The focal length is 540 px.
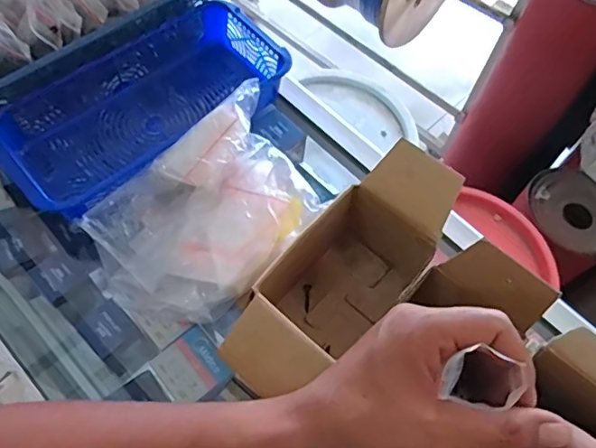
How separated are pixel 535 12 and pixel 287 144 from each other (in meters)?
0.86

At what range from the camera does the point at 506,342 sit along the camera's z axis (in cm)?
28.1

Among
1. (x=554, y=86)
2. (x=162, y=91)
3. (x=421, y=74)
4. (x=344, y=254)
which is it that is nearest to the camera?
(x=344, y=254)

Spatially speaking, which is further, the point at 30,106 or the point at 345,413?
the point at 30,106

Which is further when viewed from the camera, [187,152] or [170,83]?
[170,83]

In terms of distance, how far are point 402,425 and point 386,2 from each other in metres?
1.19

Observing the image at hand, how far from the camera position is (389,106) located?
105.9cm

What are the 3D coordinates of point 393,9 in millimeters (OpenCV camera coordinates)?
(233, -524, 1319)

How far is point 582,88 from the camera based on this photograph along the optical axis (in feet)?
4.11

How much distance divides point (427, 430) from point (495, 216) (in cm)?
72.9

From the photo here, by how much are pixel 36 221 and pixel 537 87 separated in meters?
1.16

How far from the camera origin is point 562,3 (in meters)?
1.14

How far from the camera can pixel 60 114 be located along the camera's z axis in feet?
1.70

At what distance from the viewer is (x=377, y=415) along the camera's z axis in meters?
0.28

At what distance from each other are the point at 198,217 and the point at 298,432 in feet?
0.73

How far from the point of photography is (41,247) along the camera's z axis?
0.64 m

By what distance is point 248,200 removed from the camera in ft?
1.50

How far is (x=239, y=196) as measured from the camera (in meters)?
0.46

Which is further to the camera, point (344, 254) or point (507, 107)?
point (507, 107)

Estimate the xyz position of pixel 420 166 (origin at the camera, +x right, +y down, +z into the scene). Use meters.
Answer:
(0.093, -0.043, 0.409)

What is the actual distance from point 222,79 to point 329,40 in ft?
6.22

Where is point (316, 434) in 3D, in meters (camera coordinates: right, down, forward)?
(0.010, 0.112, 0.287)

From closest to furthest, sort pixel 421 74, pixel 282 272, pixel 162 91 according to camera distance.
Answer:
1. pixel 282 272
2. pixel 162 91
3. pixel 421 74
